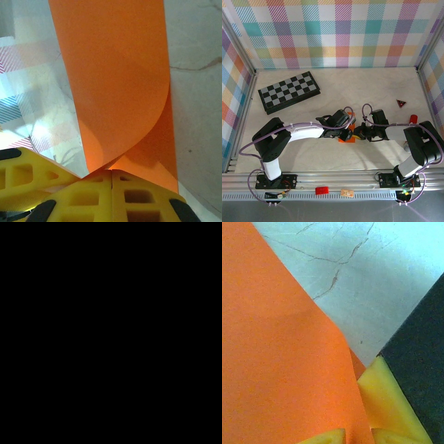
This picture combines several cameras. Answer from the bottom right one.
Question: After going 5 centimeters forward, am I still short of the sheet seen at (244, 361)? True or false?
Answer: False.

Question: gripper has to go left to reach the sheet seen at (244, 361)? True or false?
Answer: True.

